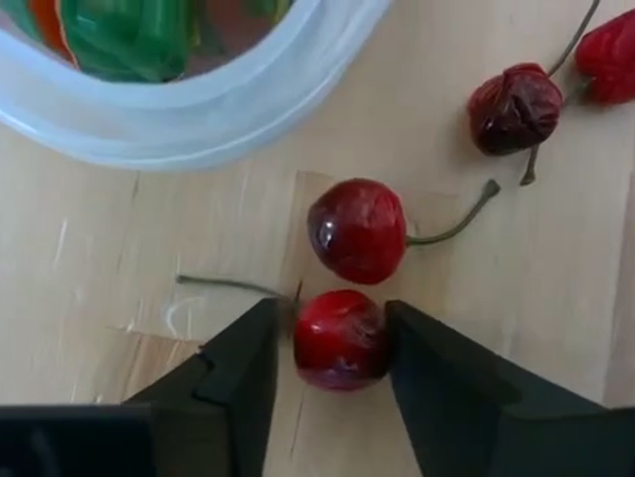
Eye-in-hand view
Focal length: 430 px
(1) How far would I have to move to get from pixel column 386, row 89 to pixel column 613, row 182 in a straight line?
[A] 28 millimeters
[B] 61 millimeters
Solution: B
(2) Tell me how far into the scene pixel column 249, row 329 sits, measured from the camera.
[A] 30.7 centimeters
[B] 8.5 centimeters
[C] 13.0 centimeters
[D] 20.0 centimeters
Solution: B
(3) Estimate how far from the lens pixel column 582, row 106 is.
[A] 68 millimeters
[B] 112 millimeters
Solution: B
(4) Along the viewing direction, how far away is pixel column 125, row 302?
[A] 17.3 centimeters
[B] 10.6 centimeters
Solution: B
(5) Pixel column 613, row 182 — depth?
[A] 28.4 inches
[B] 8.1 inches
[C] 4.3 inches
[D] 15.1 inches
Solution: C
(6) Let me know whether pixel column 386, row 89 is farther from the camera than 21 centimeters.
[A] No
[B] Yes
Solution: A
